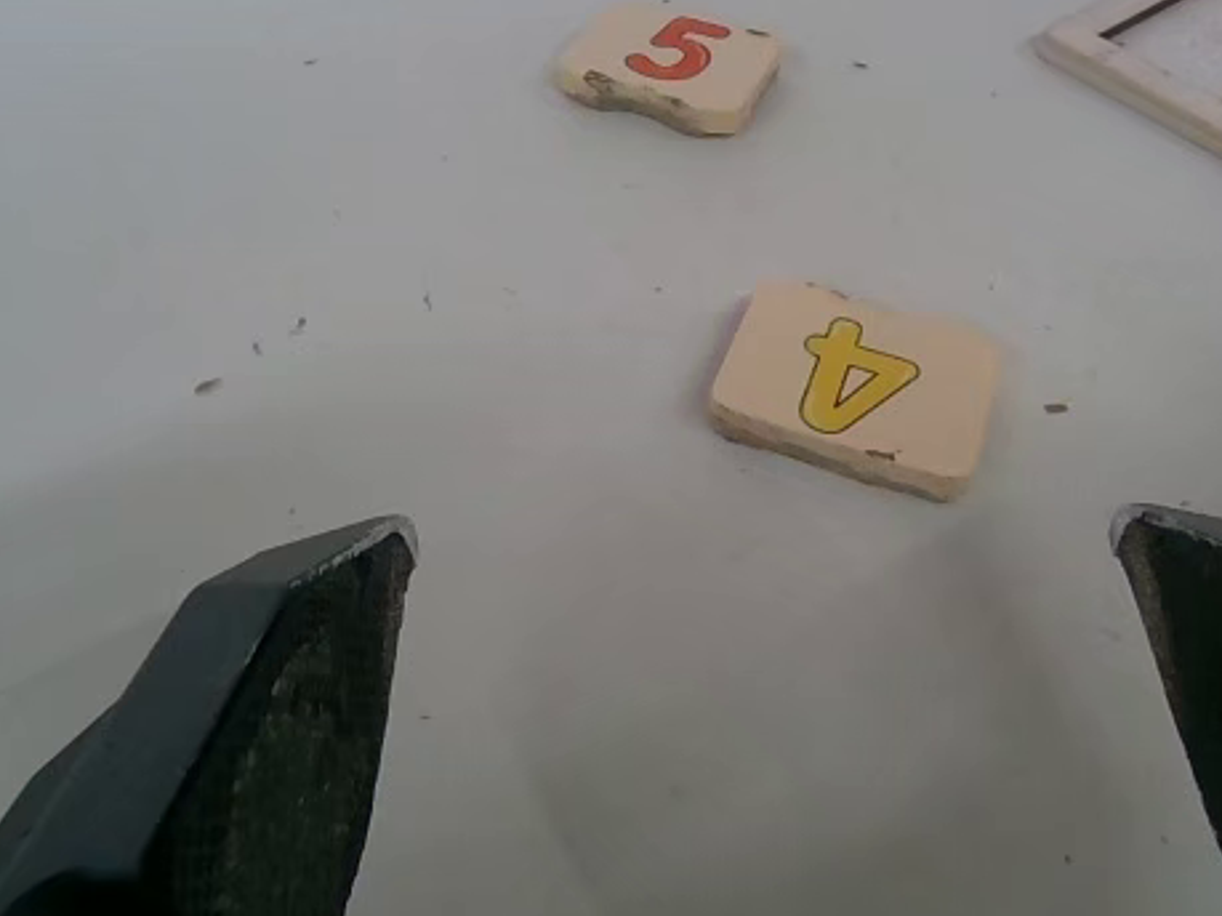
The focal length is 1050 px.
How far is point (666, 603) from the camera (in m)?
0.122
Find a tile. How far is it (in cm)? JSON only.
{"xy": [869, 392], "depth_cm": 13.6}
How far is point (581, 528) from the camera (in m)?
0.128
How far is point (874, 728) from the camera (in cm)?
11.3
